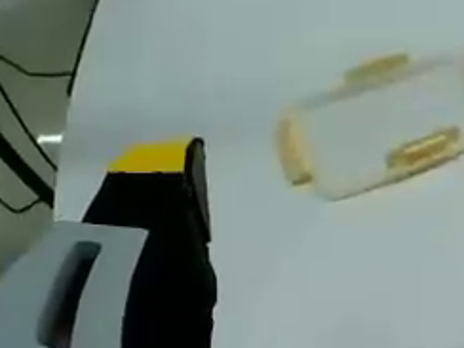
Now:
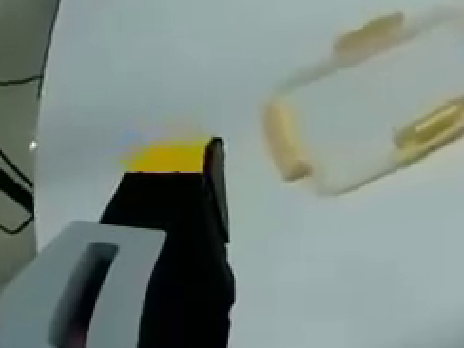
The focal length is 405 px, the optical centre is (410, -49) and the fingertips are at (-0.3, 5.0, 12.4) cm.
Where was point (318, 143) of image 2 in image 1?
[321, 156]
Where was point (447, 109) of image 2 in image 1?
[435, 138]
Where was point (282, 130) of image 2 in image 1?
[290, 143]
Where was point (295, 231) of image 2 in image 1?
[296, 229]
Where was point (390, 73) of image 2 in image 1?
[391, 103]
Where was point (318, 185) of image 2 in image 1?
[319, 191]
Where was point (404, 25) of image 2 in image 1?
[408, 64]
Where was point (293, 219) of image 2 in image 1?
[295, 219]
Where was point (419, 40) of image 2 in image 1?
[418, 79]
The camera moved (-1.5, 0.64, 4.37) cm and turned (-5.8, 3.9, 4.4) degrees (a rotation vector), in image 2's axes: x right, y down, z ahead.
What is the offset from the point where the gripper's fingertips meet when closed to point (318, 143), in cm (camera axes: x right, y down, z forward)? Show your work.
Same point in image 1: (321, 156)
Lens distortion: too large to triangulate
Estimated depth ≈ 25.5 cm
Right of the camera ≈ -6.4 cm
Down from the camera ≈ 13.4 cm
Offset = (right, down, depth) − fingertips = (-6.4, 13.4, 25.5) − (-0.3, 5.0, 12.4) = (-6.1, 8.4, 13.1) cm
Between the fingers? no
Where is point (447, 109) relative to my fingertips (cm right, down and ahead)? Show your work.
Same point in image 1: (435, 138)
Lens distortion: significant, but it mostly cancels in the depth
With the camera's turn undone = (435, 138) rotated by (5.8, -3.9, -4.4) degrees = (419, 89)
Shift in x = 419 − 447 = -28 px
Pixels from centre = 419 − 410 = 9 px
Depth = (focal length × move right − pixels from centre × move ahead) / shift = (405 × (-1.5) − 9 × 4.37) / (-28) = (-607.5 − 39.33) / (-28) = -646.83 / (-28) = 23.1 cm
Right of the camera ≈ 2.3 cm
Down from the camera ≈ 9.6 cm
Offset = (right, down, depth) − fingertips = (2.3, 9.6, 23.1) − (-0.3, 5.0, 12.4) = (2.6, 4.6, 10.7) cm
Between the fingers? no
